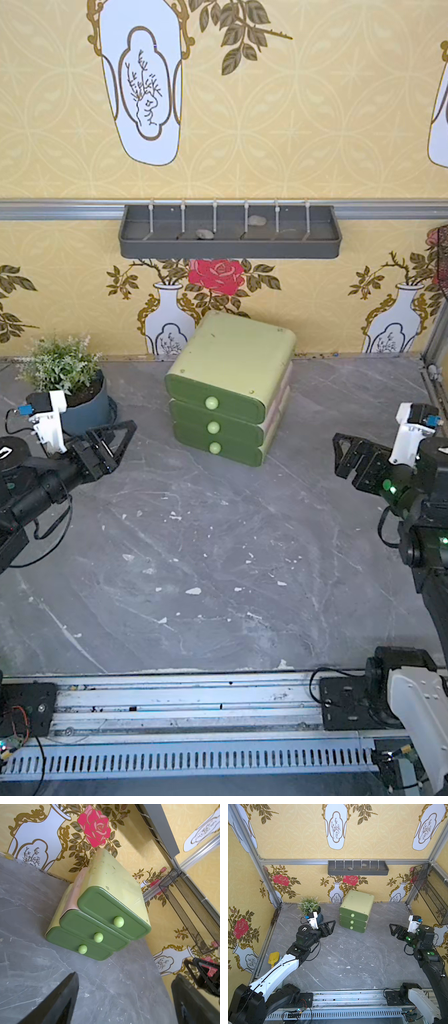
> gripper pushed 11 cm where it points... still short of the round knobs at <119, 921>? (yes/no)
Yes.
